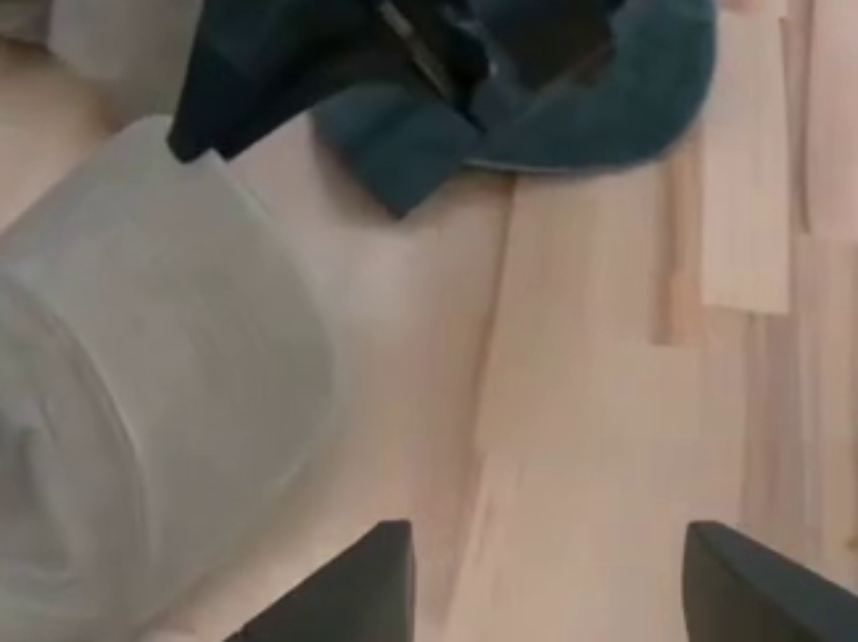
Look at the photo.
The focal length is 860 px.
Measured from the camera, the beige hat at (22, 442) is ten inches away.
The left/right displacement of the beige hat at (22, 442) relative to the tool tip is six inches left.
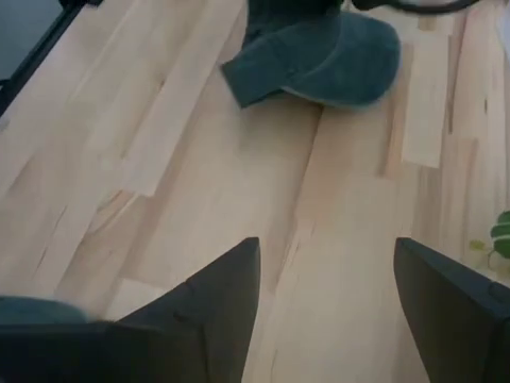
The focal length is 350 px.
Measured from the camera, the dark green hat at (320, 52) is fourteen inches away.
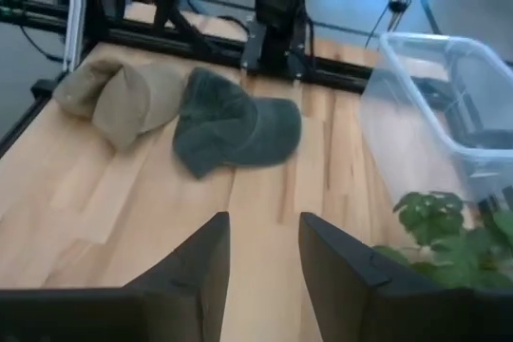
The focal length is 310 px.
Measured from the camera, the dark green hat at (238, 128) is eighteen inches away.
